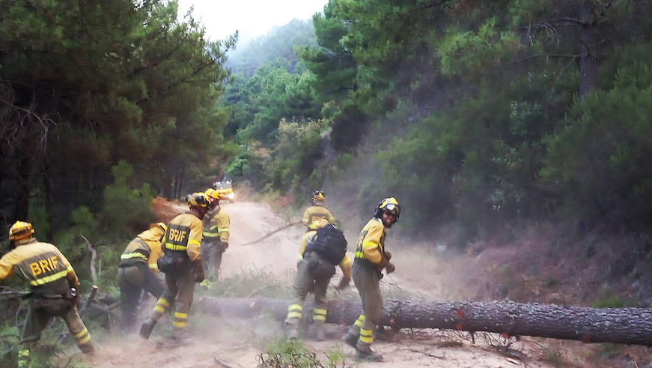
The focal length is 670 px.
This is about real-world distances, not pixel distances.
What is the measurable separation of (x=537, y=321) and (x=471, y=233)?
9.05 m

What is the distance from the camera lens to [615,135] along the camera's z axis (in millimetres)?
11594

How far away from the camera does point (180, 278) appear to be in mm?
9440

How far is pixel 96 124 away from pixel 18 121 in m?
1.87

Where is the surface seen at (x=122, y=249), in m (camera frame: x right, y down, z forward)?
(-4.25, 1.35, 14.59)

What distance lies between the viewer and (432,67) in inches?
891

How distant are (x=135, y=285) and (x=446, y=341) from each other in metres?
4.54

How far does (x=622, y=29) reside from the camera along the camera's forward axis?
15256 millimetres

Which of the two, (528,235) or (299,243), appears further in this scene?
(299,243)

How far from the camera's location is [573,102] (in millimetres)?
14466

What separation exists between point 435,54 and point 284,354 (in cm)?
1032

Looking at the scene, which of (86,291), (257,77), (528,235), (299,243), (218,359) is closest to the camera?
(218,359)

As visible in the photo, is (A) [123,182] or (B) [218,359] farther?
(A) [123,182]

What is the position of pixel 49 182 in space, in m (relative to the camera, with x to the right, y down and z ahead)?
(-6.12, -0.05, 15.46)

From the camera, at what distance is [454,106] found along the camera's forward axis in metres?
19.6

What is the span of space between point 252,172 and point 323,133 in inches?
586

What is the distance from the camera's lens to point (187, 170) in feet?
146

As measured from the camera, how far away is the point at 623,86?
12.4 m

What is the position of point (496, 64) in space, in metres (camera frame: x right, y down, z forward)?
(3.45, -2.42, 13.32)

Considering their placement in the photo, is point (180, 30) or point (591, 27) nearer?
point (591, 27)

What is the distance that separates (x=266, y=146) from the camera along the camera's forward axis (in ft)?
180

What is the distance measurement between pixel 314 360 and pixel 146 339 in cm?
355

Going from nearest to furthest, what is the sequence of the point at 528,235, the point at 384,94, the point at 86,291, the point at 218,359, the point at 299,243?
the point at 218,359 → the point at 86,291 → the point at 528,235 → the point at 299,243 → the point at 384,94
